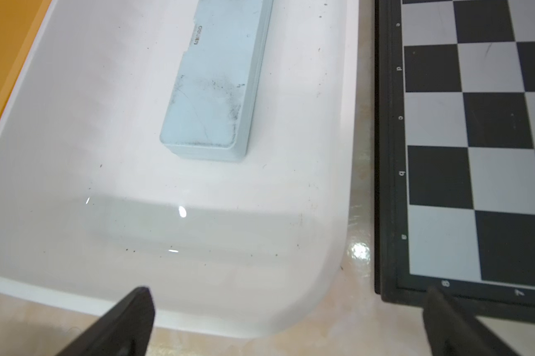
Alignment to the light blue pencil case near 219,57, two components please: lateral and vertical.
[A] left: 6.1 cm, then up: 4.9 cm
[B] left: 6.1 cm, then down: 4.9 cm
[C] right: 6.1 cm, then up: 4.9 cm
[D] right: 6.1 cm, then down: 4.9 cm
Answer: [A] left: 6.1 cm, then up: 4.9 cm
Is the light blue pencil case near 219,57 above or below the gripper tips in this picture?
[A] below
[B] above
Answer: [B] above
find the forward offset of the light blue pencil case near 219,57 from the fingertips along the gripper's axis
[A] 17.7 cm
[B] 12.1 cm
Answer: [A] 17.7 cm
